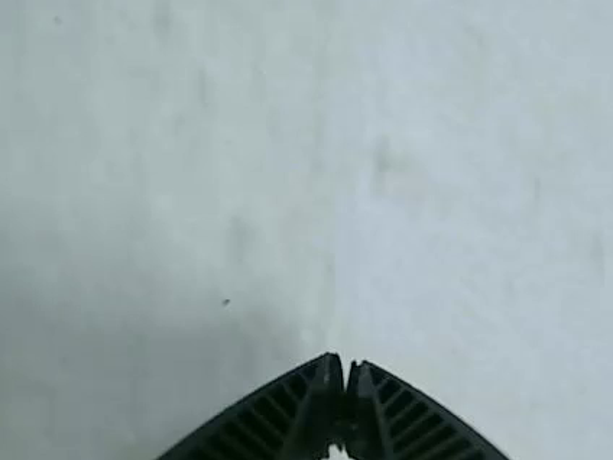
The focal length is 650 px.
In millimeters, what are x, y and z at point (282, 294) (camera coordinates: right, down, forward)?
(-5, 14, 143)

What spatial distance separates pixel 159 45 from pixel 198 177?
0.091 ft

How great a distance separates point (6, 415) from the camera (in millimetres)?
127

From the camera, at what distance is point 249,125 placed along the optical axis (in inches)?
5.69

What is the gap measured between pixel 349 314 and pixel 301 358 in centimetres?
1.5

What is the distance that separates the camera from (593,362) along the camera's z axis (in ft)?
0.54

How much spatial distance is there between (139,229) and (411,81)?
0.233 feet

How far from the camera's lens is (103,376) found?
132 millimetres

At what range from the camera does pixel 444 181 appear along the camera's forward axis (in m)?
0.16

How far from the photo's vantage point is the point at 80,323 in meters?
0.13

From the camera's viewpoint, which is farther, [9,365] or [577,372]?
[577,372]

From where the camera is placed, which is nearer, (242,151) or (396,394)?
(396,394)

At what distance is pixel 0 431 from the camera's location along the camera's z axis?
4.99 inches

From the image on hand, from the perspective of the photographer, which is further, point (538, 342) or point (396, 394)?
point (538, 342)

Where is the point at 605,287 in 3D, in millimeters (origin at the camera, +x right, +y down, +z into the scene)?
(79, 15, 167)

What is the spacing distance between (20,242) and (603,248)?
5.44 inches

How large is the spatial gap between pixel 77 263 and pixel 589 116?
0.13m

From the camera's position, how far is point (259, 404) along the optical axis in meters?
0.11

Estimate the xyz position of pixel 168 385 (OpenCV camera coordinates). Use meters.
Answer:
(-0.028, 0.032, 0.135)

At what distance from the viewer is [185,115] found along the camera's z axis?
0.14 metres

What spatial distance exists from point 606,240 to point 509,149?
3.8 centimetres
